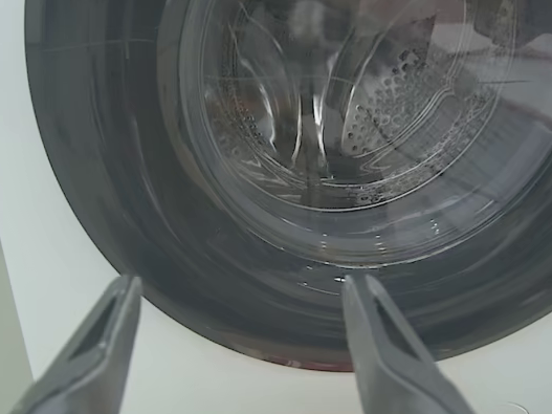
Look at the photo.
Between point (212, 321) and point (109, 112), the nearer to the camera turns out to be point (109, 112).
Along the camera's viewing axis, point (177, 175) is 387 millimeters out.
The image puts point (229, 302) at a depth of 410 millimeters.
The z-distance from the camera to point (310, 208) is 441 millimeters.
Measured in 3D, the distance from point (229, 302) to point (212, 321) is 22 millimeters.
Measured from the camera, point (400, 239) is 447 millimeters away.
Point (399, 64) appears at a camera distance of 421 millimeters.
